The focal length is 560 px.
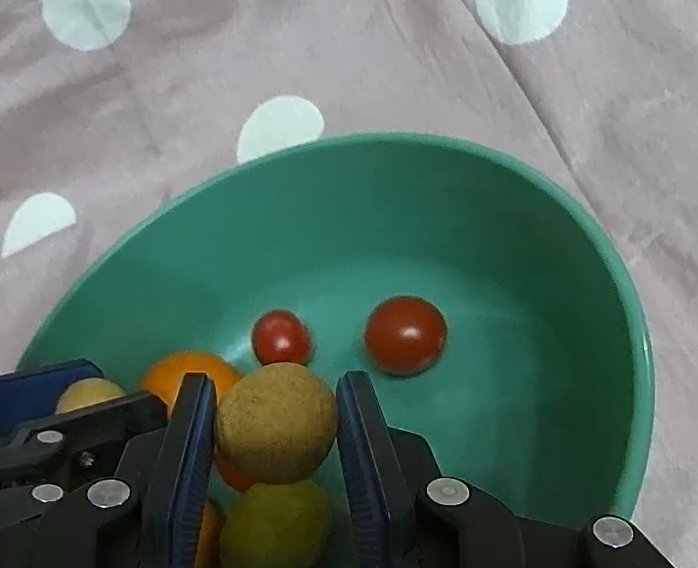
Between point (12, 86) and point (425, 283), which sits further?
point (12, 86)

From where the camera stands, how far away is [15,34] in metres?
0.327

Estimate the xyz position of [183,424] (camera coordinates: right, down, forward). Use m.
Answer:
(-0.030, 0.026, 0.097)

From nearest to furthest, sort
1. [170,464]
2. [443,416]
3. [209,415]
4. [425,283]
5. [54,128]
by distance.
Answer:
[170,464] → [209,415] → [443,416] → [425,283] → [54,128]

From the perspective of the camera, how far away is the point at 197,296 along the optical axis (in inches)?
9.25

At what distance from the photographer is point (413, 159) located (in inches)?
7.53

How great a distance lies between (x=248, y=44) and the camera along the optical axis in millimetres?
386

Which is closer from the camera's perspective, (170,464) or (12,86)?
(170,464)

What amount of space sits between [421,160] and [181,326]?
12.5cm

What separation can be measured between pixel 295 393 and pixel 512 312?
11.4 centimetres

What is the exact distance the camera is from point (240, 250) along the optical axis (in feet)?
0.763

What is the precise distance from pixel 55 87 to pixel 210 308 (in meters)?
0.250

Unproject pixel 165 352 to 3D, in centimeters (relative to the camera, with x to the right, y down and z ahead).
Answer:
(-7.9, 3.0, 23.2)

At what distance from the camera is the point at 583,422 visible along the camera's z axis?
0.158 meters

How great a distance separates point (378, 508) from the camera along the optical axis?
0.266 feet

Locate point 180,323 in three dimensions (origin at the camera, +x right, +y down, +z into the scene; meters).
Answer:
(-0.073, 0.018, 0.234)

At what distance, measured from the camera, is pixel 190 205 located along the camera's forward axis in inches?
8.57

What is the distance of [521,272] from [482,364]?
0.039 metres

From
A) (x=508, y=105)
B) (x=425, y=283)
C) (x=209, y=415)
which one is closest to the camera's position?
(x=209, y=415)

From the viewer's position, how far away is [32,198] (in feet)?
1.287

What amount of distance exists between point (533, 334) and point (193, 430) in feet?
0.443

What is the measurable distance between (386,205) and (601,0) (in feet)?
0.705

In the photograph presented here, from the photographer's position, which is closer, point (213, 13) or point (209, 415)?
point (209, 415)
